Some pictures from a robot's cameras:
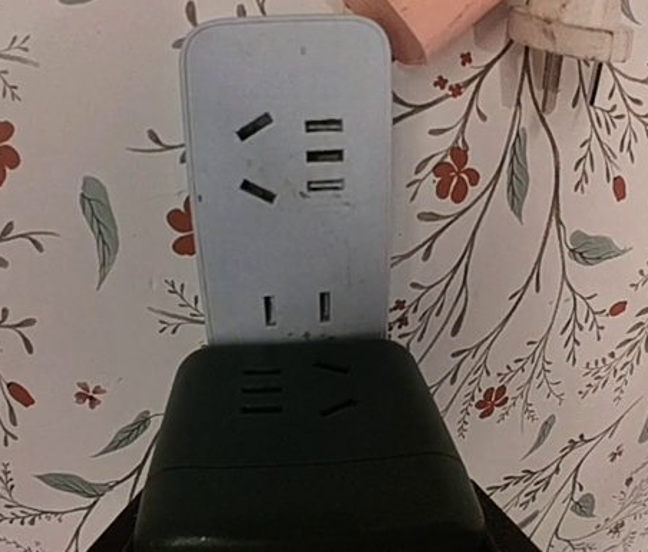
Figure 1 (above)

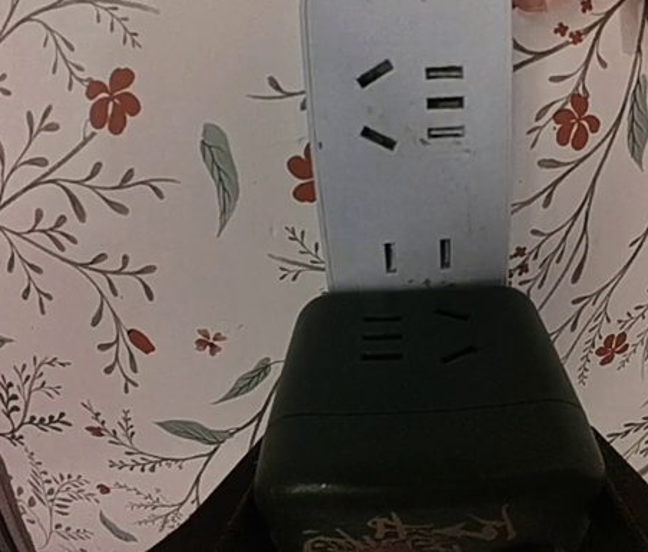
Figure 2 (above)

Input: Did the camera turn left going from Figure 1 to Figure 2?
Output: yes
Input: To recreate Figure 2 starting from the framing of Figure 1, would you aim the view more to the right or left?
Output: left
